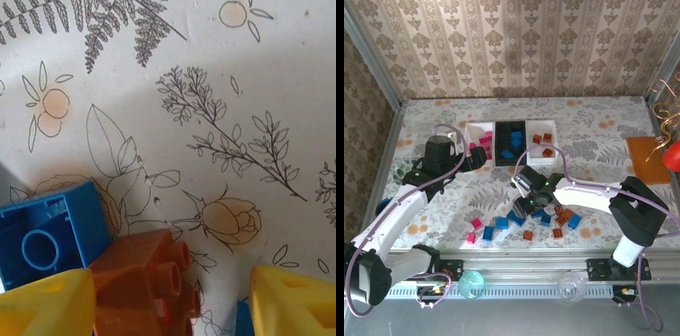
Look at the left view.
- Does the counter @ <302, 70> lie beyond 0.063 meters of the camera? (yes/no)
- Yes.
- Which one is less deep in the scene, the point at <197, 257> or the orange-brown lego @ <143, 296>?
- The orange-brown lego @ <143, 296>.
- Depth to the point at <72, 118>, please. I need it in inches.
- Approximately 4.8 inches.
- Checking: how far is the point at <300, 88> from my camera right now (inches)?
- Approximately 4.1 inches.
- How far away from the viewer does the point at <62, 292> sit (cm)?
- Approximately 7.7 centimeters.
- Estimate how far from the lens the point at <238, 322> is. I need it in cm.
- Approximately 11.7 centimeters.
